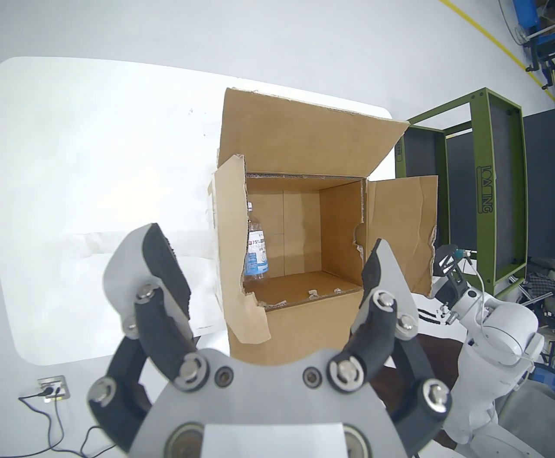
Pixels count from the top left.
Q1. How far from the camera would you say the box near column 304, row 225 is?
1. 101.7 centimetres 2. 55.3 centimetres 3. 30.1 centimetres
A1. 2

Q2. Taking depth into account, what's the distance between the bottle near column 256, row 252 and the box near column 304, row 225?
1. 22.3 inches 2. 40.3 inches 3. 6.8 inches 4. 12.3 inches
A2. 3

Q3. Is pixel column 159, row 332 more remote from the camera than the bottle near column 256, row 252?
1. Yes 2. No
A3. 2

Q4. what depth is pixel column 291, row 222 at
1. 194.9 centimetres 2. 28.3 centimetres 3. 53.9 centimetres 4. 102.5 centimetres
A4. 3

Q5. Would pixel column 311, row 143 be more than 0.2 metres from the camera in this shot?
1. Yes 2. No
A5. 1

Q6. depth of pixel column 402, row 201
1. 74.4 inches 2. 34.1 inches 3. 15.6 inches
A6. 3

